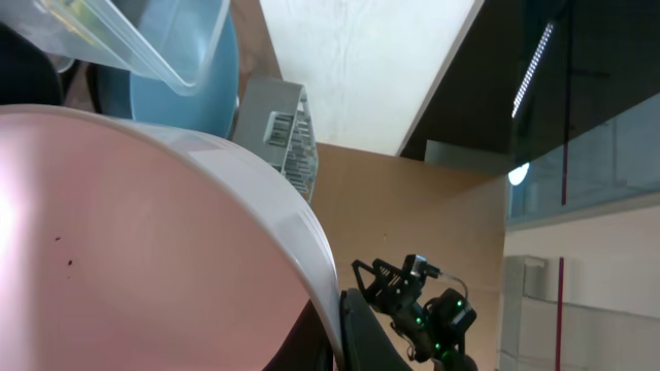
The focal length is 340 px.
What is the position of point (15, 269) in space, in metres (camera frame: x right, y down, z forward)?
(-0.104, 0.027, 0.109)

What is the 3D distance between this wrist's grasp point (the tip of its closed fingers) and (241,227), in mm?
41

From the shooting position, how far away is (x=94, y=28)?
0.161 m

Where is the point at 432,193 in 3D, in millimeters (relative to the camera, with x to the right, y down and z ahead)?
(353, 25, 1186)

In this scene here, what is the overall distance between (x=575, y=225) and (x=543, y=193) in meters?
0.360

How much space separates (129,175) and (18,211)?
3.5 cm

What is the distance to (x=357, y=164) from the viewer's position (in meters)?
1.228

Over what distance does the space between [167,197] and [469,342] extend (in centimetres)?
118.1

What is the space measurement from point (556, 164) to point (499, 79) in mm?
2152

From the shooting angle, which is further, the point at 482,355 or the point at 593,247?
the point at 593,247

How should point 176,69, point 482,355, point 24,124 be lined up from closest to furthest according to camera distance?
1. point 24,124
2. point 176,69
3. point 482,355

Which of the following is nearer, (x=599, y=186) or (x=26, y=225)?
(x=26, y=225)

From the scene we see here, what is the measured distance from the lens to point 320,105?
0.950 meters

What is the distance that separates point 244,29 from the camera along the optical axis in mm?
554

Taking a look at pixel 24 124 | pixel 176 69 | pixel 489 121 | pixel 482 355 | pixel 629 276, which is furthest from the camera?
pixel 629 276

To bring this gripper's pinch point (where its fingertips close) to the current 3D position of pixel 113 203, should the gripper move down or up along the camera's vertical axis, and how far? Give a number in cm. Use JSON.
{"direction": "up", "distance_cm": 2.8}

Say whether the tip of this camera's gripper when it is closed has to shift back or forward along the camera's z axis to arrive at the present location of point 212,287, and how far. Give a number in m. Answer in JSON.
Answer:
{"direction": "forward", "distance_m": 0.028}

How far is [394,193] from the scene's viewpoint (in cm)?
119.4

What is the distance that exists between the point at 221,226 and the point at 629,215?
100.43 inches

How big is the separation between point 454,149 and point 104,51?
1.100 meters

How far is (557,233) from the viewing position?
2.423m

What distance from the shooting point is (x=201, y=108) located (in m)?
0.416

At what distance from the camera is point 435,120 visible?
3.109ft

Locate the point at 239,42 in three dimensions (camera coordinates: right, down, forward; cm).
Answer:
(-15.1, -23.2, 54.0)

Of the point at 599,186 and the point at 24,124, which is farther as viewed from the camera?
the point at 599,186

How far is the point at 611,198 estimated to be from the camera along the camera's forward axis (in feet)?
6.734

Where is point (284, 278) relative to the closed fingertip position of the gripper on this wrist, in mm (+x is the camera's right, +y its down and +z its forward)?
(-16, -1, 24)
